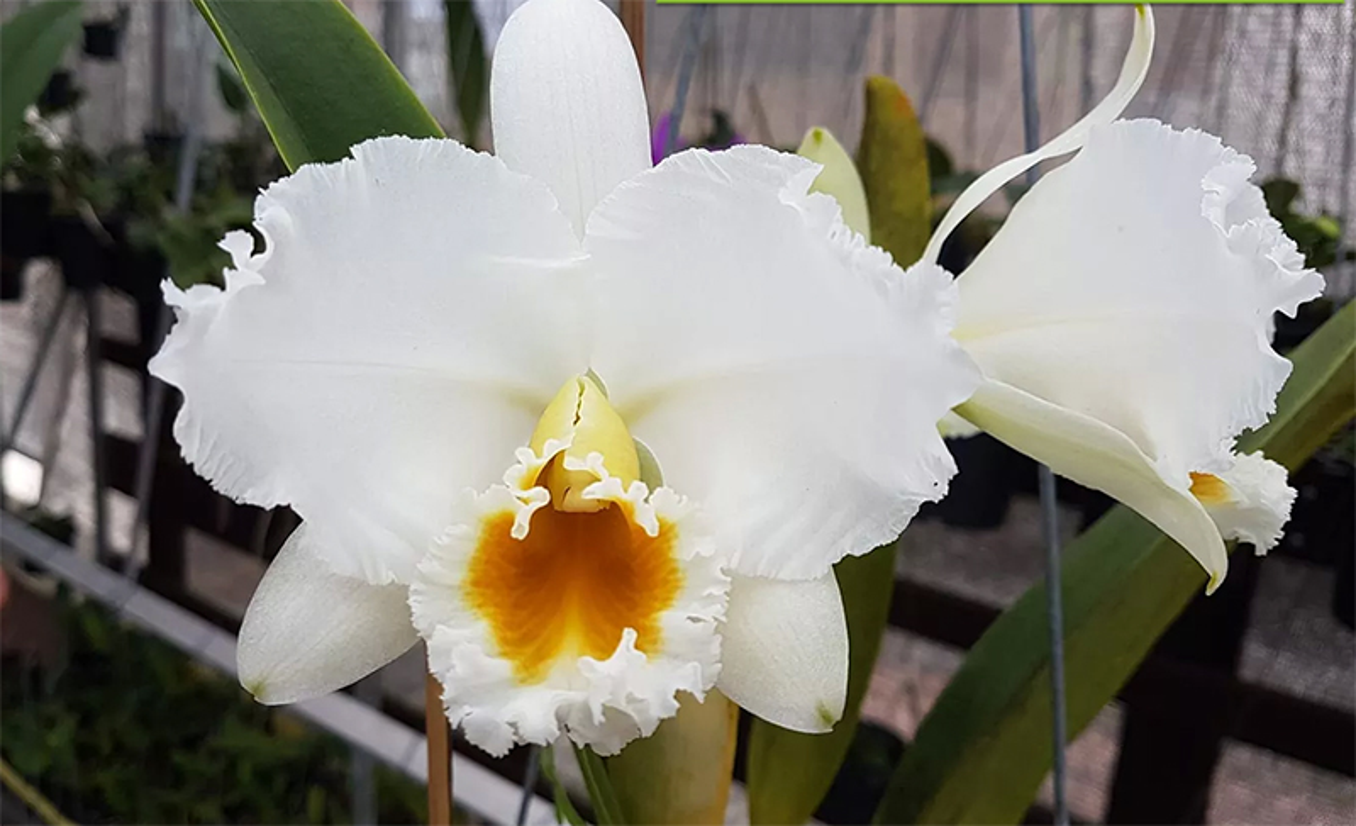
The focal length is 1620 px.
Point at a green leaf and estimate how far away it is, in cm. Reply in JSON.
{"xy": [895, 172], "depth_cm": 43.4}
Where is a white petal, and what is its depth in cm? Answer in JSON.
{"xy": [378, 345], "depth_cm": 29.8}
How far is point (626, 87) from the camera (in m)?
0.319
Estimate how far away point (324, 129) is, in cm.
32.8
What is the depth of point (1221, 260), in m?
0.291
